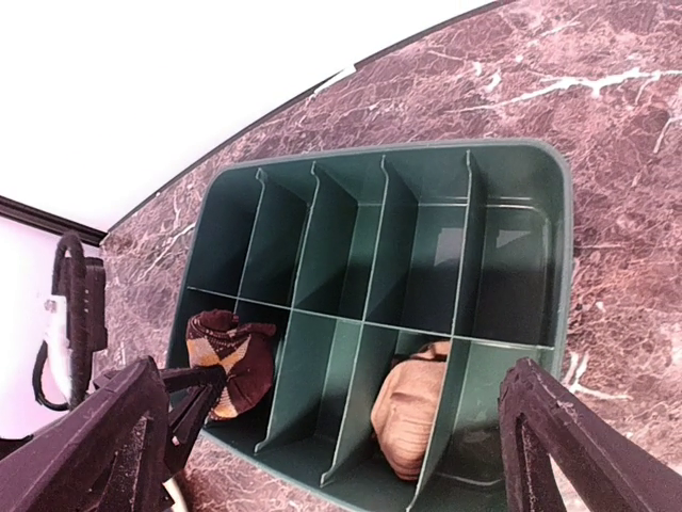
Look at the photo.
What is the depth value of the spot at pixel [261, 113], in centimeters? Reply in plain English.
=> Around 47.4 cm.
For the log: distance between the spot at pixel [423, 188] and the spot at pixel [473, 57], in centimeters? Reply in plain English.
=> That's roughly 16.7 cm.
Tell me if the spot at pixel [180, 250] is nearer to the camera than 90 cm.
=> Yes.
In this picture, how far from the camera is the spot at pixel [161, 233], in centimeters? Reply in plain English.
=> About 51.9 cm from the camera.
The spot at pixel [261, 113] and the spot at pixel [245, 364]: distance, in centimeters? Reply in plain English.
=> Around 35.6 cm, point to point.
